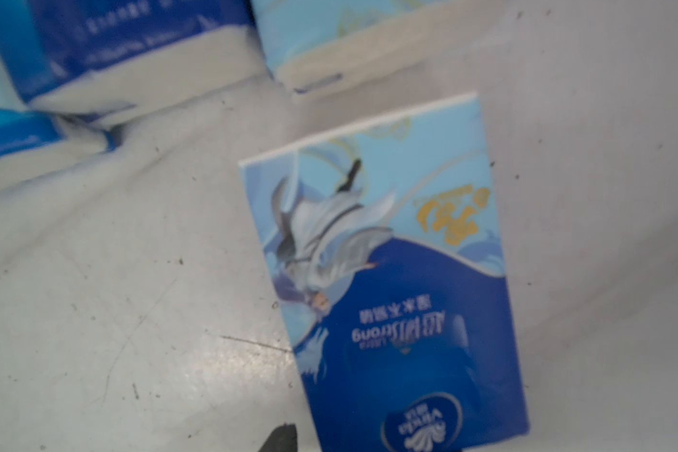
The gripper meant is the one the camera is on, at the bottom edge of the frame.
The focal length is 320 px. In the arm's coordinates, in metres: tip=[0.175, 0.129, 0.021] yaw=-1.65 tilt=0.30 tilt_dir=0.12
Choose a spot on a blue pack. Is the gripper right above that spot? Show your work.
Blue pack: at (384, 279)
Going straight down, the gripper lands at: (365, 415)
Gap right in the image ≈ 0.005 m
Gap up in the image ≈ 0.051 m
Image right, in the arm's axes = (cos(yaw), sin(yaw)) = (cos(-1.65), sin(-1.65)) = (-0.079, -0.997)
Image up, in the arm's axes = (-sin(yaw), cos(yaw)) = (0.997, -0.079)
Move = gap right * image right + gap up * image up = 0.005 * (-0.079, -0.997) + 0.051 * (0.997, -0.079) = (0.050, -0.009) m
Goal = tip + move = (0.175, 0.129) + (0.050, -0.009) = (0.225, 0.120) m
Distance to move = sqrt(0.050^2 + (-0.009)^2) = 0.051 m
Lined up (within 0.02 m)? 0.051 >= 0.02, so no
